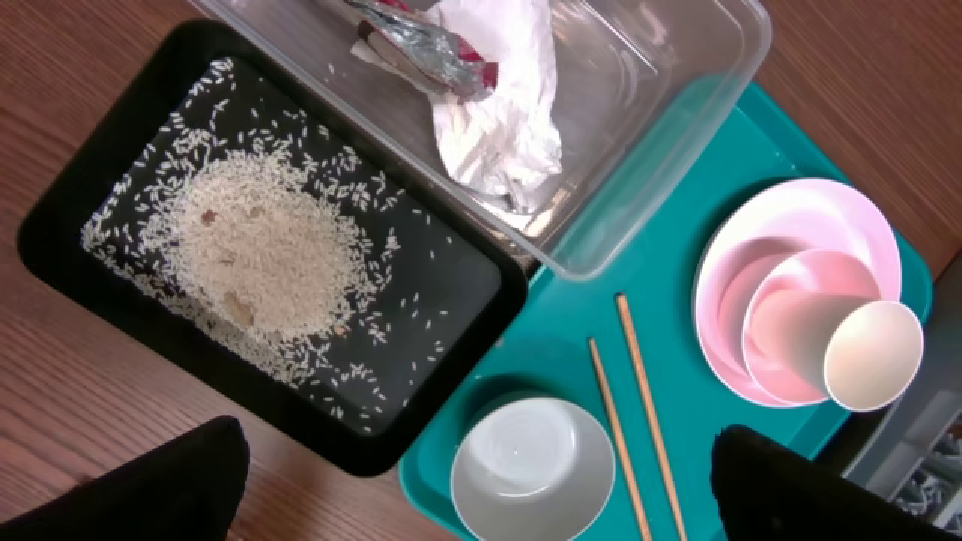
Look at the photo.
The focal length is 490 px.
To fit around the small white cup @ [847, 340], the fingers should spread seven centimetres.
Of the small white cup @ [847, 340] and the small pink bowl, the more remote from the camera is the small pink bowl.
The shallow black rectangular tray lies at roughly thirty-one centimetres from the camera.
